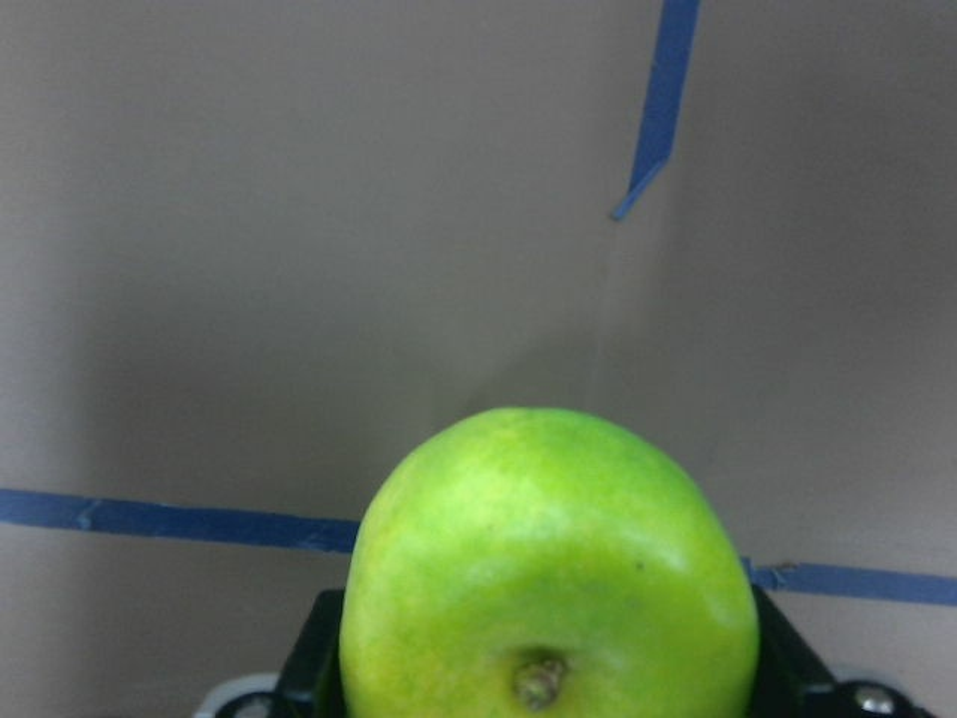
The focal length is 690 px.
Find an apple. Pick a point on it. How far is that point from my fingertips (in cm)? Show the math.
Where the fingertips would meet: pixel (536, 610), depth ≈ 16.0 cm
Apple: pixel (543, 569), depth ≈ 13.4 cm
Forward = object depth - fingertip depth = 13.4 - 16.0 = -2.6 cm
Right of the fingertips ≈ -0.1 cm
Down from the fingertips ≈ -1.7 cm
Total distance = √(forward² + right² + down²) = √((-2.6)² + (-0.1)² + (-1.7)²) = 3.1 cm
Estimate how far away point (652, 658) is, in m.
0.136
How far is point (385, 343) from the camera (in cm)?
18.9
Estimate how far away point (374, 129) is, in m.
0.180
